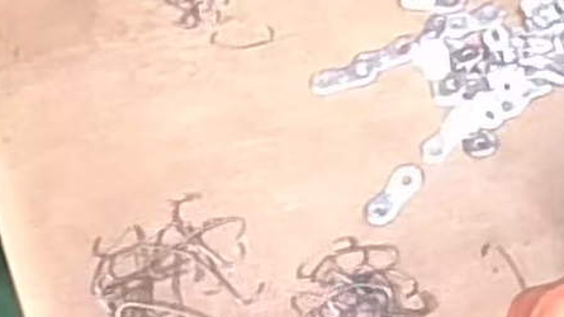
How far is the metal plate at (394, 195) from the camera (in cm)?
47.8
